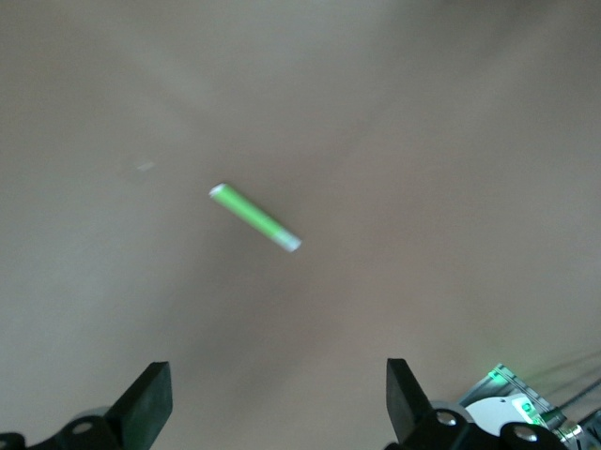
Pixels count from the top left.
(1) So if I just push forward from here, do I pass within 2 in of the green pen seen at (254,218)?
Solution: No
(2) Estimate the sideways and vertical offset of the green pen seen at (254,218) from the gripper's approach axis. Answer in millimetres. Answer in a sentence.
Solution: In the gripper's own frame, pointing the fingers straight at the green pen seen at (254,218) calls for a shift of 54 mm to the left and 48 mm up.
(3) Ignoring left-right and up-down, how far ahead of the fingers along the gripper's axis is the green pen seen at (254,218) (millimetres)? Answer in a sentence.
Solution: The approach-axis offset between the TCP and the green pen seen at (254,218) is 318 mm.
